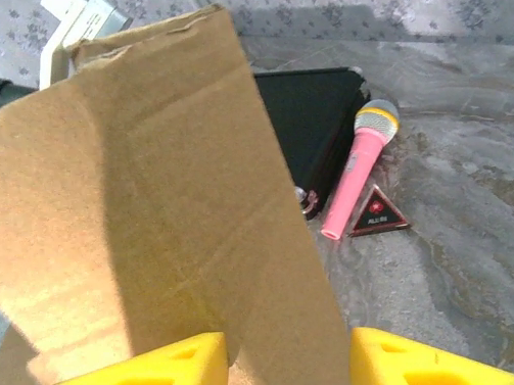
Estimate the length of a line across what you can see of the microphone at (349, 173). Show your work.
Physical span ≈ 15.0 cm
Opposite edges: (328, 213), (388, 101)
Span in pixels = √((388 − 328)² + (213 − 101)²) = 127 px
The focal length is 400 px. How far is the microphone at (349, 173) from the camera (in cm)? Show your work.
Distance = focal length × physical span ÷ span in pixels = 400 × 15.0 ÷ 127 = 47.2 cm
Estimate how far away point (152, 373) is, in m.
0.072
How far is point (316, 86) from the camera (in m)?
0.511
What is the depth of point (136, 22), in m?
0.764
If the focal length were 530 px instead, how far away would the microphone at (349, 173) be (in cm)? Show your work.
Distance = focal length × physical span ÷ span in pixels = 530 × 15.0 ÷ 127 = 62.6 cm
